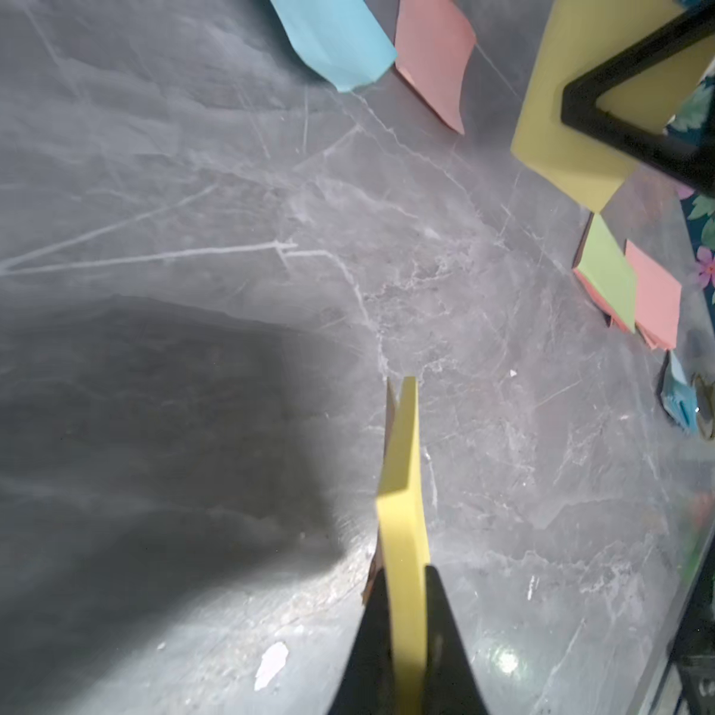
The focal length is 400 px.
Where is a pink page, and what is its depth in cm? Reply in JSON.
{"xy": [658, 289], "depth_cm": 39.6}
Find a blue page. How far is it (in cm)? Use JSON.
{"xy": [340, 40], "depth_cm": 18.9}
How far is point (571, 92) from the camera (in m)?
0.17
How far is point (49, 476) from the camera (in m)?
0.11
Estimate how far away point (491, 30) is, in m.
0.29
